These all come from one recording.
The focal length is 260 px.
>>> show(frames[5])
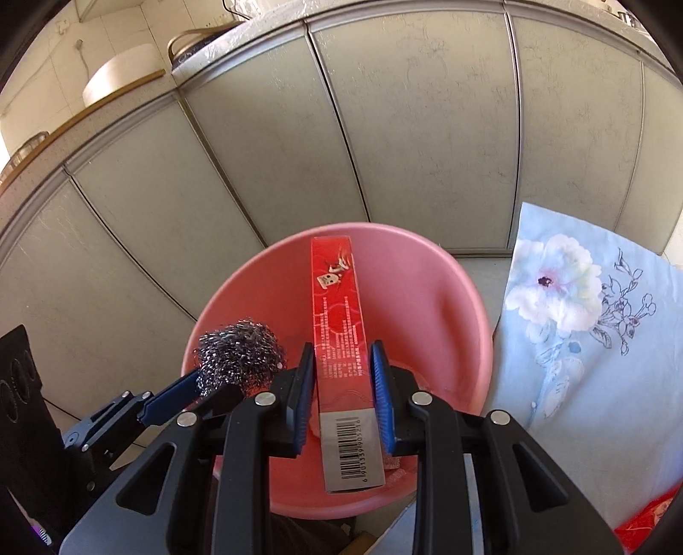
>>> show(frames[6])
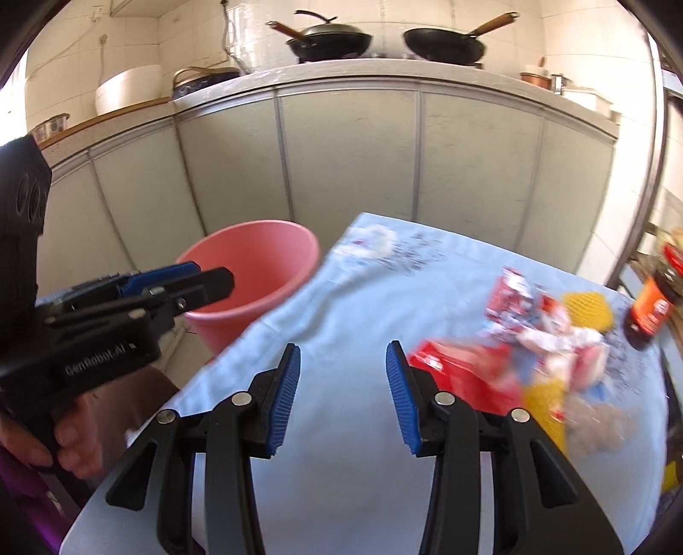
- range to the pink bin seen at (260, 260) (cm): 45.3
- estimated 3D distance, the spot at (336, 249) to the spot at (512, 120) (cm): 67.7
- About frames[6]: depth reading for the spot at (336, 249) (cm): 35.0
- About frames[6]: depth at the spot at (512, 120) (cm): 53.2
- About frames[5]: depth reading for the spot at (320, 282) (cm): 14.4
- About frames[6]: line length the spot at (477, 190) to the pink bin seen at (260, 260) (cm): 65.8
